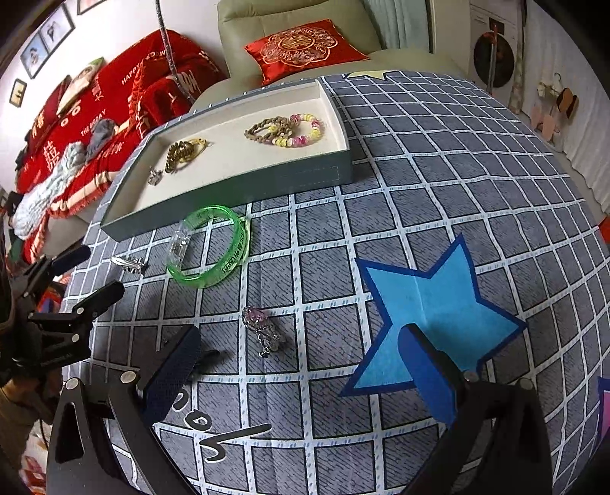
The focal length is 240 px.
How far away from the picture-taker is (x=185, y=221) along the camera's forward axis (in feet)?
0.64

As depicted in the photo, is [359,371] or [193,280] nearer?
[359,371]

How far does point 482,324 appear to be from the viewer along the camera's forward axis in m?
0.11

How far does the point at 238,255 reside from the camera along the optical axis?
0.566ft

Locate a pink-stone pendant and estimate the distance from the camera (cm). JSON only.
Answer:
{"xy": [261, 329], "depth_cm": 13.8}

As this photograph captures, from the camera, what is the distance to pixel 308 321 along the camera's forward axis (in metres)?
0.14

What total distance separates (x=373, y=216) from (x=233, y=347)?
135mm

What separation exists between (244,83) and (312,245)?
84.2cm

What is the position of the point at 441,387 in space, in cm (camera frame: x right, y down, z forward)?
(5.1, 4.6, 6.3)

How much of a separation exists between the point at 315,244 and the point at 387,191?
0.249ft

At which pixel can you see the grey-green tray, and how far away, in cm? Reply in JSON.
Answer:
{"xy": [244, 187], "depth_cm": 18.4}

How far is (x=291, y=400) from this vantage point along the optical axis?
120mm

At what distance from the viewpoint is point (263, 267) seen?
0.17 meters

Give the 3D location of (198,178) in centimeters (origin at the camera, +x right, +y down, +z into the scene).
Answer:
(-11.6, -9.4, 24.1)

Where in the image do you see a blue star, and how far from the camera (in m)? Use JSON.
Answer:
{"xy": [431, 300], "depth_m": 0.129}

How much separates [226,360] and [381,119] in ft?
0.97

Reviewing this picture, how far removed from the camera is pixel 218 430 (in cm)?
11.6

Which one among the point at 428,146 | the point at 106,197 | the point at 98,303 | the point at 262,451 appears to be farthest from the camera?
the point at 106,197

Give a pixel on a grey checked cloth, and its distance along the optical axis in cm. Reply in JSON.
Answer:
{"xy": [438, 171], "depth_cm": 17.8}

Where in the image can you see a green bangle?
[209, 245]

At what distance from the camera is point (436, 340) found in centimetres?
11.7

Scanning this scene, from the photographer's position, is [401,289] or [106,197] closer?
[401,289]
